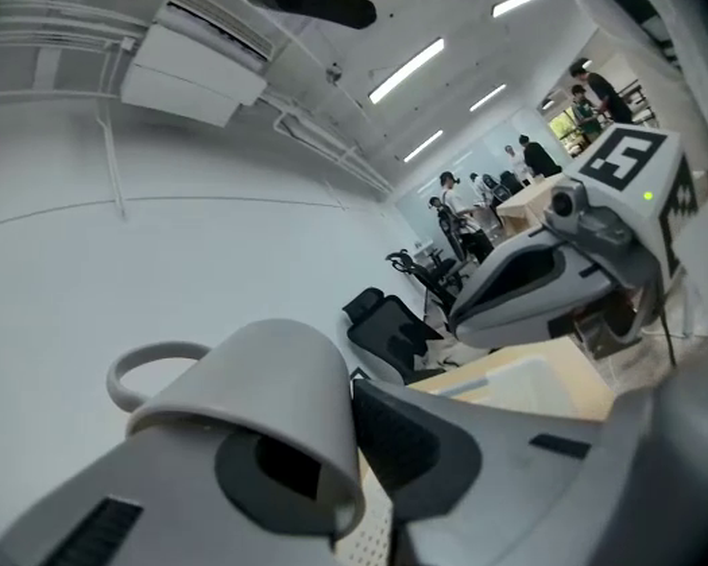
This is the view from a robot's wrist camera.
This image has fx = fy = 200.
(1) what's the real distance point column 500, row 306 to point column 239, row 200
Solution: Roughly 162.5 cm.
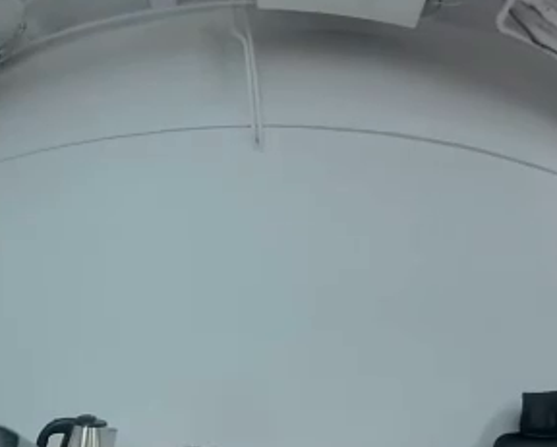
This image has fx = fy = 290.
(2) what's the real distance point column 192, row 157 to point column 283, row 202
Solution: Roughly 43.6 cm.
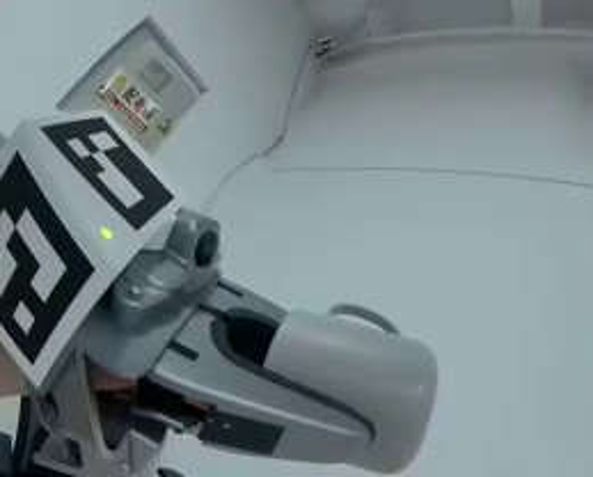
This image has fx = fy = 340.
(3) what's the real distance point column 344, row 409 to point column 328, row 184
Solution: Roughly 164.0 cm.
